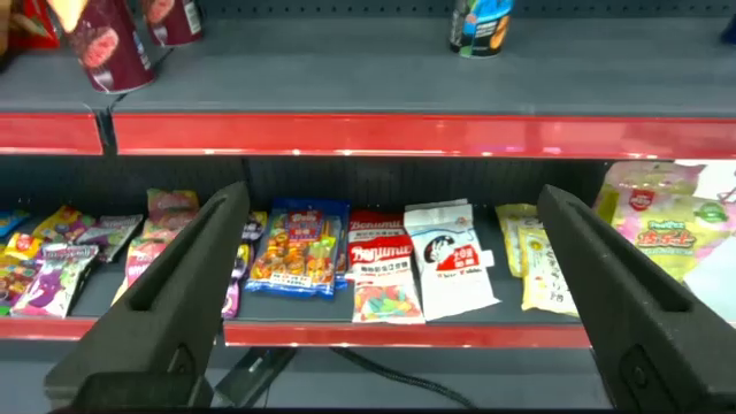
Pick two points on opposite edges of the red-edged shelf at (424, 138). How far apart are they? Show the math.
Real span ≈ 3.8 cm
Endpoints: (424, 116), (424, 156)
Span in the image = 156 − 116 = 40 px
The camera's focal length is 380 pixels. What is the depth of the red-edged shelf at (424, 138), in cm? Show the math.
Distance = focal length × real span ÷ span in the image = 380 × 3.8 ÷ 40 = 36.1 cm
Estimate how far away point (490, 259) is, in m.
0.722
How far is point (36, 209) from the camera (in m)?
0.863
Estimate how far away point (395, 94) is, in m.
0.390
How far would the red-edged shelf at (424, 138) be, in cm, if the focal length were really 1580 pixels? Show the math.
Distance = focal length × real span ÷ span in the image = 1580 × 3.8 ÷ 40 = 150.1 cm
